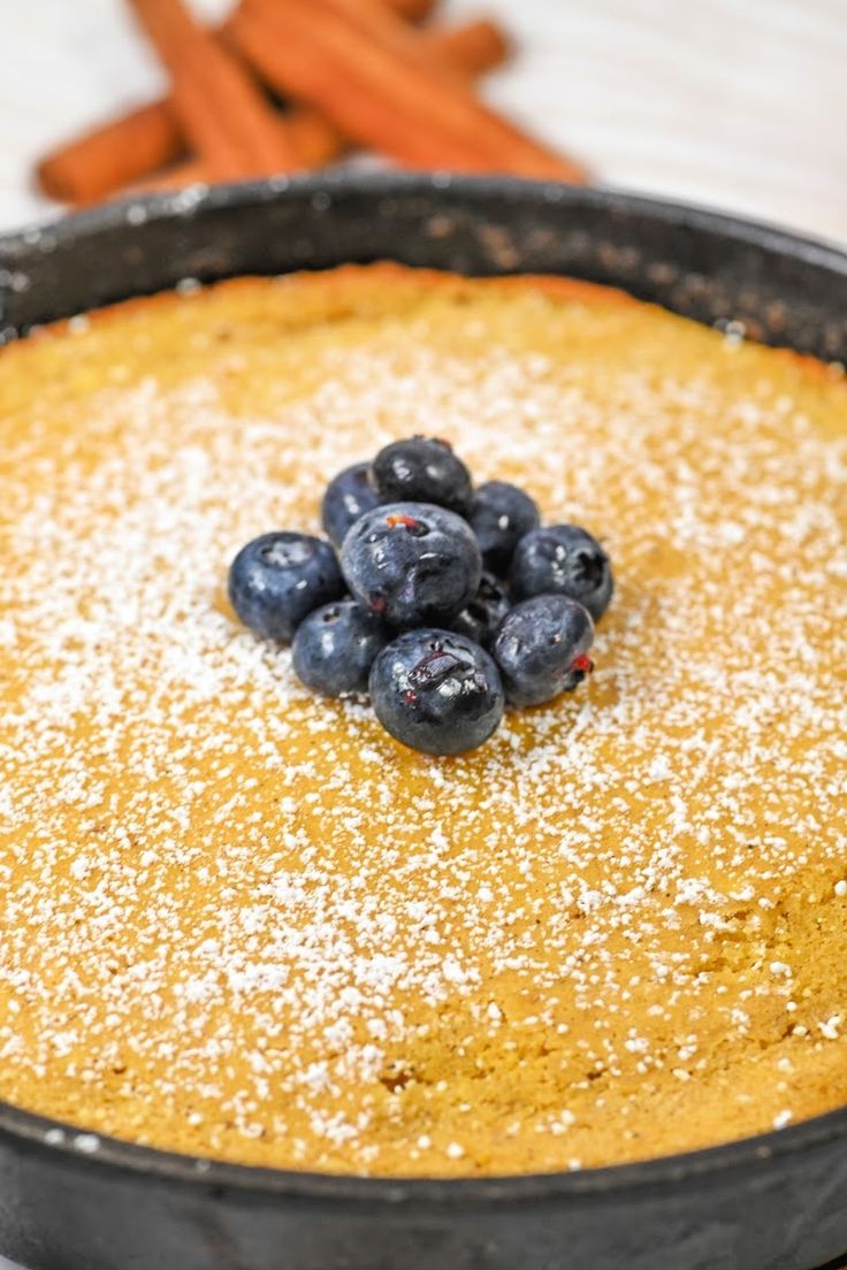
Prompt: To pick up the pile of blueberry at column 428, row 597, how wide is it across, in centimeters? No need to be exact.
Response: 4 cm

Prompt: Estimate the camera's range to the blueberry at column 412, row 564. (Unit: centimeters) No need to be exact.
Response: 26 cm

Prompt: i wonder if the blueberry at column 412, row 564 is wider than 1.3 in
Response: no

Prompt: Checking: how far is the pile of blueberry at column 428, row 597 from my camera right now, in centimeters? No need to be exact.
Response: 26 cm

